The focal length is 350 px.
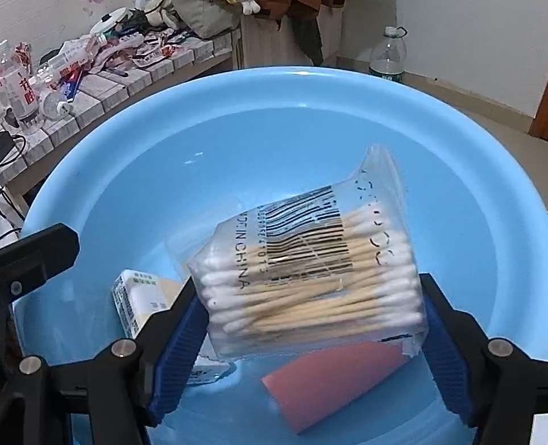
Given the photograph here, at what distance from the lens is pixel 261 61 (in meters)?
1.11

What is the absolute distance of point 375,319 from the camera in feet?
0.31

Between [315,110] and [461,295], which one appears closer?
[461,295]

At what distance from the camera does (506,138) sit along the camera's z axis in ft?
3.93

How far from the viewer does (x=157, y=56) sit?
32.41 inches

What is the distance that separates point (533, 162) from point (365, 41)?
3.097 ft

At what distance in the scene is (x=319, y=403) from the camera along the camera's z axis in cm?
14.7

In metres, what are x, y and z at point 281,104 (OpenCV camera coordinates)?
(0.005, -0.084, 0.241)

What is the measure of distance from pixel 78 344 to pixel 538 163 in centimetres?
151.9

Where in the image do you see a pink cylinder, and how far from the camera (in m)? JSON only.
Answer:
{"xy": [338, 382], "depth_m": 0.154}

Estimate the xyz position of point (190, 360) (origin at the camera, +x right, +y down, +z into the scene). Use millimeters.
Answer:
(-25, 40, 93)

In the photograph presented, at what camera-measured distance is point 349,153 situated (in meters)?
0.24

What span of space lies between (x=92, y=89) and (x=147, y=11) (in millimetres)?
352

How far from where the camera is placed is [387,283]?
3.84 inches

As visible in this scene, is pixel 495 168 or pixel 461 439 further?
pixel 495 168

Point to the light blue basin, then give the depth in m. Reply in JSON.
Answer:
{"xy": [173, 143], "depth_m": 0.230}

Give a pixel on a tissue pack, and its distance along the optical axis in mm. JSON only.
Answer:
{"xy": [139, 296], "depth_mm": 172}

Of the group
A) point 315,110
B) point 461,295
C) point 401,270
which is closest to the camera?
point 401,270

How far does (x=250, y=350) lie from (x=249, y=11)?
0.88 m

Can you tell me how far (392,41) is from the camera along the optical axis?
126.6 cm
